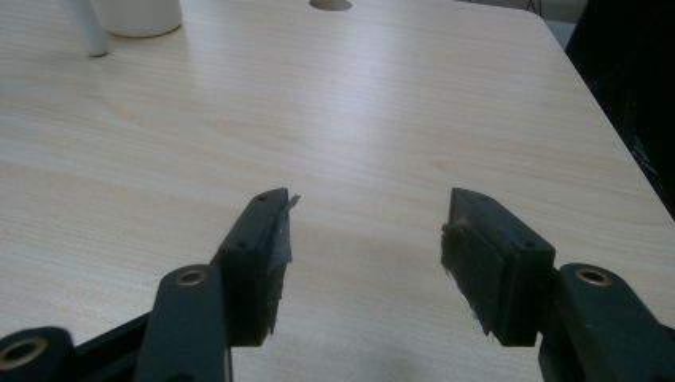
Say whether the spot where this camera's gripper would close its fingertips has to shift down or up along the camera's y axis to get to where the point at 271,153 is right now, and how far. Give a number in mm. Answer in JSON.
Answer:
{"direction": "up", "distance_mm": 28}

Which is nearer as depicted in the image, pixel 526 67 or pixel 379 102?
pixel 379 102

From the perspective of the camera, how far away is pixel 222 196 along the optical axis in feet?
0.58

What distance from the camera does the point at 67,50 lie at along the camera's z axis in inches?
10.91

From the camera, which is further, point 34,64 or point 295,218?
point 34,64

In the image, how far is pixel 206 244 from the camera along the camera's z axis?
157 mm

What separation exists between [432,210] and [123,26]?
0.29 m

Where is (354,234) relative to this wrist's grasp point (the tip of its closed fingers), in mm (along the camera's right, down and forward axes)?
(-1, 15, 54)

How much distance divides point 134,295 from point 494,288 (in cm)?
13.3

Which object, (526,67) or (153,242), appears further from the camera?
(526,67)

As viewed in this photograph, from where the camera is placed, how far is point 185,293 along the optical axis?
6.0cm

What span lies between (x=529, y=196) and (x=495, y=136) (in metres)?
0.06

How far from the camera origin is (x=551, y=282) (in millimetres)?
69

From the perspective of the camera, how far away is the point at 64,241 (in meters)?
0.15

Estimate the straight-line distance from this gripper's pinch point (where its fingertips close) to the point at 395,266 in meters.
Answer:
0.05

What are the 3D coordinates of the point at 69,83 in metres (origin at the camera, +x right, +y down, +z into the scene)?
(-0.190, -0.076, 0.244)

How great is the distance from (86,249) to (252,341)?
0.399 ft

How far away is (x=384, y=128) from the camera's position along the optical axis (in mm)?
230

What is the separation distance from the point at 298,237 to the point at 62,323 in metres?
0.10

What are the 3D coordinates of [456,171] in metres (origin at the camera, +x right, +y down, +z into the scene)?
(0.070, -0.011, 0.204)

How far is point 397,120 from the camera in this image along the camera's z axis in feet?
0.78

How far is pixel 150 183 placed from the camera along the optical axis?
0.18 metres

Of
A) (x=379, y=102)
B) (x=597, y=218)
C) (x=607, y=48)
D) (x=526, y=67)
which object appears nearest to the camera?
(x=597, y=218)

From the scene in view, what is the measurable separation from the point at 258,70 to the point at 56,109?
137 millimetres

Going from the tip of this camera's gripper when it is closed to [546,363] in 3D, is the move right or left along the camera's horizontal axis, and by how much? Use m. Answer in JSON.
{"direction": "right", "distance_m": 0.033}

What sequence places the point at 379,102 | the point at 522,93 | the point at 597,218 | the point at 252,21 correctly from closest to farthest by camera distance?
1. the point at 597,218
2. the point at 379,102
3. the point at 522,93
4. the point at 252,21

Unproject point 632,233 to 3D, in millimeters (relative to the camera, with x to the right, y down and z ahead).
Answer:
(154, 22, 178)
